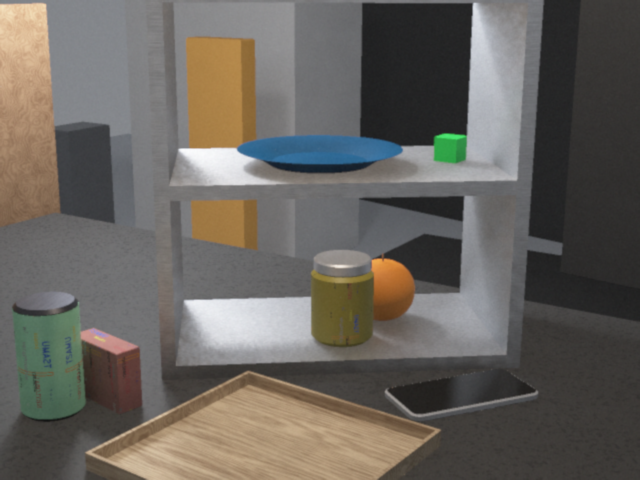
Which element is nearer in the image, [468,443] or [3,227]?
[468,443]

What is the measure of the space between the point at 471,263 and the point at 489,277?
3.47 inches

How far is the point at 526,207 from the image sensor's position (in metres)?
1.073

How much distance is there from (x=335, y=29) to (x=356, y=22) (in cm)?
16.8

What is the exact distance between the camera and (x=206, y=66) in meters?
2.941

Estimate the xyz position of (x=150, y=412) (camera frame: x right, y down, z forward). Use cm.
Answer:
(-17.9, 18.2, 100.5)

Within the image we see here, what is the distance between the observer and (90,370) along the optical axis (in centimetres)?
102.1

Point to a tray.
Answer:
(266,438)

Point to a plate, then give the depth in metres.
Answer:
(319,152), 1.204 metres

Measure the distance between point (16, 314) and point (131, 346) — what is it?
122 mm

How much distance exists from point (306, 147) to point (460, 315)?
0.298 metres

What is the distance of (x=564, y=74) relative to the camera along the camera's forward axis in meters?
4.131

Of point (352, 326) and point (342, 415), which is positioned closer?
point (342, 415)

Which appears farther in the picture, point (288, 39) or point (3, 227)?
point (288, 39)

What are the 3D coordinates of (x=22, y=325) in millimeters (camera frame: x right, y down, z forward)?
(-298, 86, 955)

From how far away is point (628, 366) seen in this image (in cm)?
113.1

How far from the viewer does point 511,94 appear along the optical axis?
107.8 centimetres

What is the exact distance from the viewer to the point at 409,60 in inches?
185.44

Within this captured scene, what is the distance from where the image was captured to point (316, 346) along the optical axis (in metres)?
1.142
